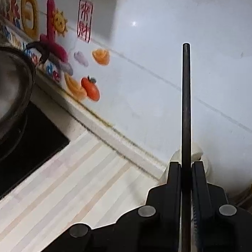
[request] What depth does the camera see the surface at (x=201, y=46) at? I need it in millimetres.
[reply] 264 mm
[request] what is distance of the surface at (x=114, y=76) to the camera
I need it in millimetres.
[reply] 405 mm
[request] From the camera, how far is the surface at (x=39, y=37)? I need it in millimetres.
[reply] 518 mm
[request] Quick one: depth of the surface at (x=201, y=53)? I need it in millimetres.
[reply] 270 mm
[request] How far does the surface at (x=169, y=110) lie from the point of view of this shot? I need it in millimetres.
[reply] 364 mm
